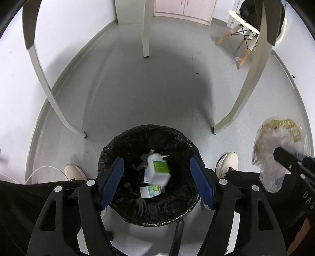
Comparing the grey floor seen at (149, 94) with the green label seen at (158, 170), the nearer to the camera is the green label.
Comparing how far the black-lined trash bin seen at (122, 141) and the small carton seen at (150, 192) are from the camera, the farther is the small carton.
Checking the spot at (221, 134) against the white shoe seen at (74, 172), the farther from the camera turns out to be the spot at (221, 134).
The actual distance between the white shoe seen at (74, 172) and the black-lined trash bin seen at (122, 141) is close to 35.1cm.
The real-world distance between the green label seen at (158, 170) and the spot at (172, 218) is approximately 19.2cm.
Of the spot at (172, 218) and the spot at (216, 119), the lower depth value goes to the spot at (172, 218).
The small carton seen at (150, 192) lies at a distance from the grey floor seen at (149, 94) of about 47.1cm.
